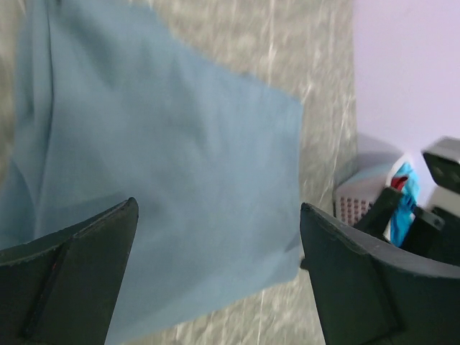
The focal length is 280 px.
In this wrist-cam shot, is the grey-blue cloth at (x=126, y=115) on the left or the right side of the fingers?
Left
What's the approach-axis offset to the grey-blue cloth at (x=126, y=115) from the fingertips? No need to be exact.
9 cm
